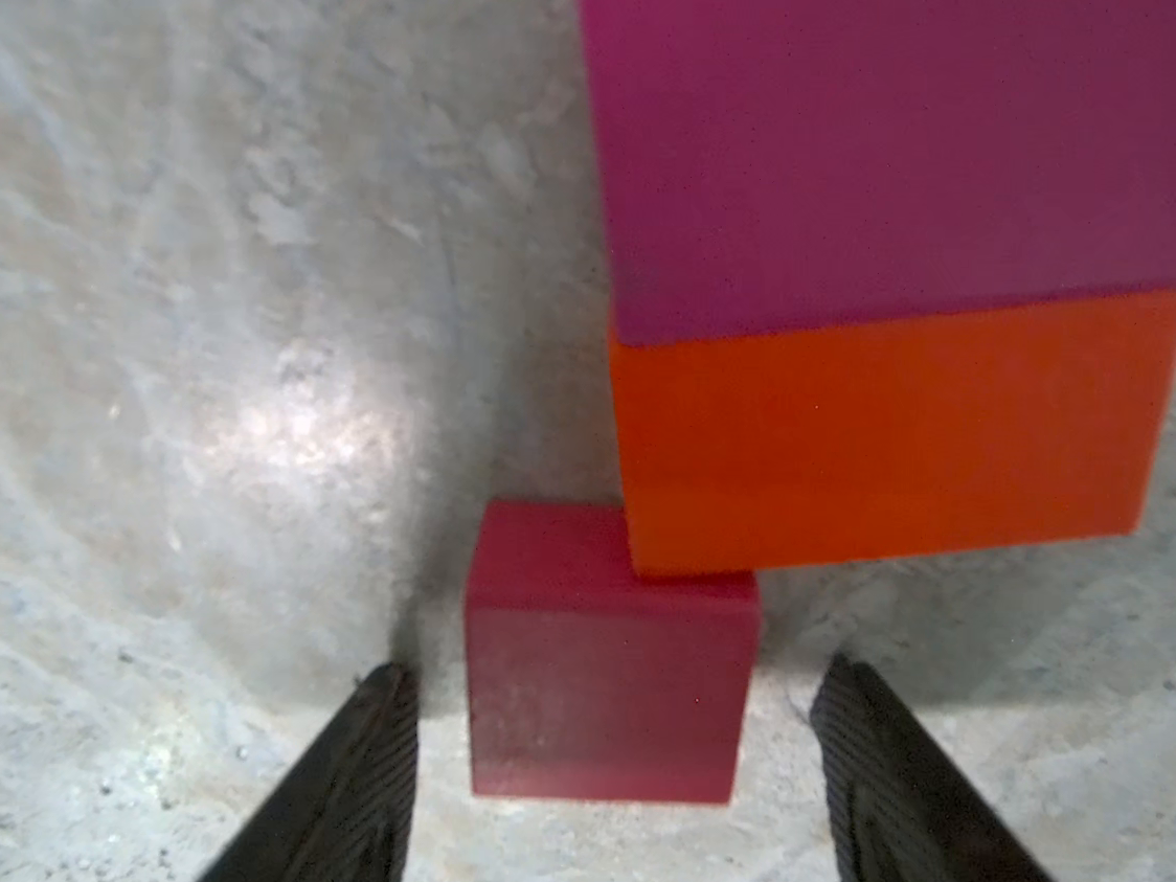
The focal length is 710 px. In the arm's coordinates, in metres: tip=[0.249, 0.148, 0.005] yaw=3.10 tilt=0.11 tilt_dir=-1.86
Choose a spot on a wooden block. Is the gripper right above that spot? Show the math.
Wooden block: pixel (609, 662)
Going straight down, the gripper lands at: (613, 711)
Error right in the picture ≈ -0.001 m
Error up in the picture ≈ 0.026 m
Picture right, in the arm's axes = (cos(yaw), sin(yaw)) = (cos(3.10), sin(3.10)) = (-0.999, 0.042)
Picture up, in the arm's axes = (-sin(yaw), cos(yaw)) = (-0.042, -0.999)
Move = error right × picture right + error up × picture up = -0.001 × (-0.999, 0.042) + 0.026 × (-0.042, -0.999) = (0.000, -0.026) m
Target = tip + move = (0.249, 0.148) + (0.000, -0.026) = (0.249, 0.122) m
Length of the move = √(0.000² + (-0.026)²) = 0.026 m
Lined up (within 0.02 m)? 0.026 ≥ 0.02, so no
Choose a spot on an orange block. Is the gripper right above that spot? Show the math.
Orange block: pixel (951, 432)
Going straight down, the gripper lands at: (613, 711)
Error right in the picture ≈ 0.031 m
Error up in the picture ≈ 0.051 m
Picture right, in the arm's axes = (cos(yaw), sin(yaw)) = (cos(3.10), sin(3.10)) = (-0.999, 0.042)
Picture up, in the arm's axes = (-sin(yaw), cos(yaw)) = (-0.042, -0.999)
Move = error right × picture right + error up × picture up = 0.031 × (-0.999, 0.042) + 0.051 × (-0.042, -0.999) = (-0.033, -0.050) m
Target = tip + move = (0.249, 0.148) + (-0.033, -0.050) = (0.216, 0.098) m
Length of the move = √((-0.033)² + (-0.050)²) = 0.060 m
Lined up (within 0.02 m)? 0.060 ≥ 0.02, so no
